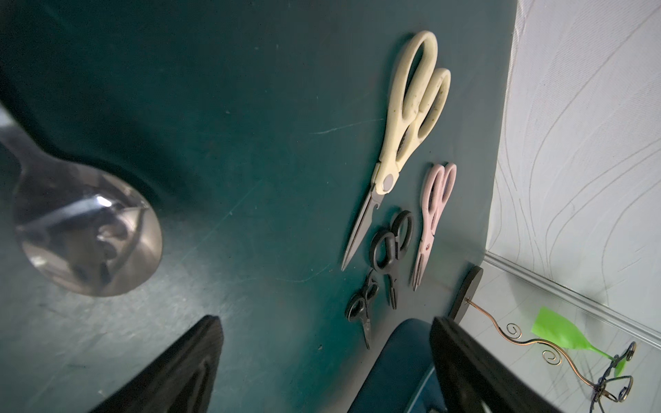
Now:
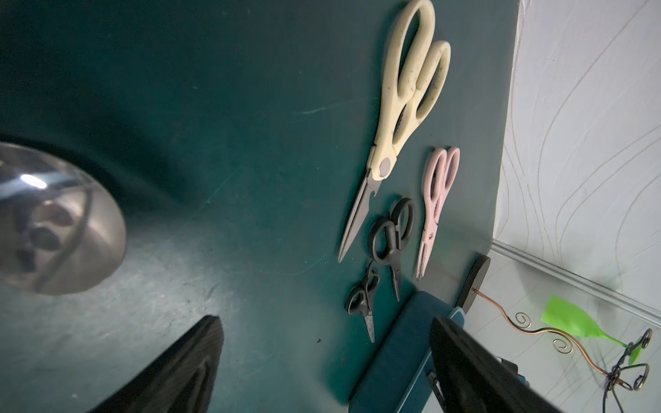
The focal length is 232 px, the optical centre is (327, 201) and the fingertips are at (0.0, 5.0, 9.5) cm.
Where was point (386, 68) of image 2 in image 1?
[392, 93]
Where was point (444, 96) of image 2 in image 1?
[444, 118]
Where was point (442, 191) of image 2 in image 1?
[439, 205]
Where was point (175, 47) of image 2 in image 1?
[213, 78]
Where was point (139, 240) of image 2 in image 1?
[169, 247]
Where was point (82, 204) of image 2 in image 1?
[135, 221]
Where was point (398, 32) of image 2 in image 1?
[404, 61]
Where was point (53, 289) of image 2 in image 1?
[105, 293]
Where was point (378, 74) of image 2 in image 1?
[385, 98]
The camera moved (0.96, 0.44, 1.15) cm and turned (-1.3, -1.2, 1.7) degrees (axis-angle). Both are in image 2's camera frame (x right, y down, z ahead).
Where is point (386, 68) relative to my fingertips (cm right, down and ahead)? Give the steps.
In image 1: (392, 93)
Lens distortion: small, but non-square pixels can throw off triangulation
Estimated depth ≈ 16.4 cm
Right of the camera ≈ 4.2 cm
Down from the camera ≈ -8.8 cm
Offset = (right, down, depth) - fingertips = (4.2, -8.8, 16.4) - (0.0, 5.0, 9.5) = (4.2, -13.8, 6.9) cm
Between the fingers? no
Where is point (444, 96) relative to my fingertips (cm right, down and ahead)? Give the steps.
In image 1: (444, 118)
Lens distortion: small, but non-square pixels can throw off triangulation
Estimated depth ≈ 23.8 cm
Right of the camera ≈ 12.1 cm
Down from the camera ≈ -10.1 cm
Offset = (right, down, depth) - fingertips = (12.1, -10.1, 23.8) - (0.0, 5.0, 9.5) = (12.1, -15.1, 14.3) cm
Between the fingers? no
